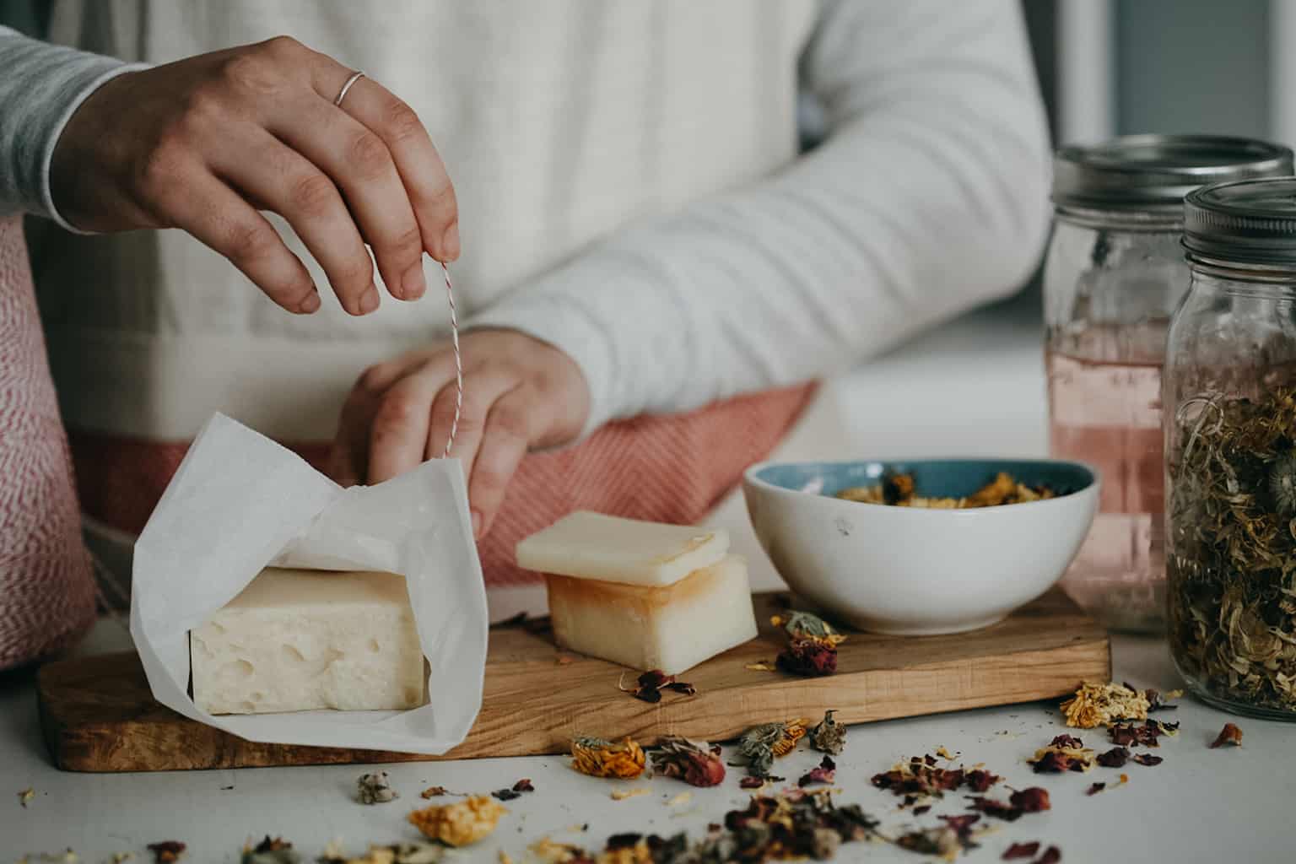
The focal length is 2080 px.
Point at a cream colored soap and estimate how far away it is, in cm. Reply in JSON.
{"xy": [311, 645], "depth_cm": 74.0}
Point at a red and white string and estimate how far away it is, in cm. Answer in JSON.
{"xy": [456, 358], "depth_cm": 77.1}
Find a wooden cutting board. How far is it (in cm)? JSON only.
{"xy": [597, 708], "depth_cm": 74.1}
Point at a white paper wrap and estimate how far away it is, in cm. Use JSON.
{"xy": [315, 531], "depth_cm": 75.2}
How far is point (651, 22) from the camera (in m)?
0.981
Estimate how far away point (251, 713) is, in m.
0.744
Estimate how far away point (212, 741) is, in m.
0.734
